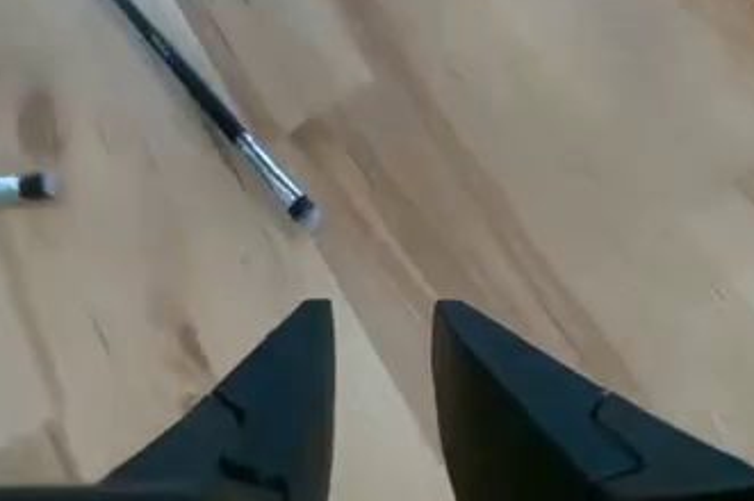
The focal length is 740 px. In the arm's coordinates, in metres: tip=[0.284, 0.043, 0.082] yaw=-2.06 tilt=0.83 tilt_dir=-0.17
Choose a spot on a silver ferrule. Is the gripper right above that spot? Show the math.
Silver ferrule: pixel (265, 165)
Spot straight below the gripper: (481, 414)
Offset right in the image ≈ -0.060 m
Offset up in the image ≈ 0.077 m
Image right, in the arm's axes = (cos(yaw), sin(yaw)) = (cos(-2.06), sin(-2.06)) = (-0.470, -0.883)
Image up, in the arm's axes = (-sin(yaw), cos(yaw)) = (0.883, -0.470)
Move = offset right · image right + offset up · image up = -0.060 · (-0.470, -0.883) + 0.077 · (0.883, -0.470) = (0.096, 0.017) m
Goal = tip + move = (0.284, 0.043) + (0.096, 0.017) = (0.380, 0.060) m
Distance to move = √(0.096² + 0.017²) = 0.097 m
Lined up (within 0.02 m)? 0.097 ≥ 0.02, so no
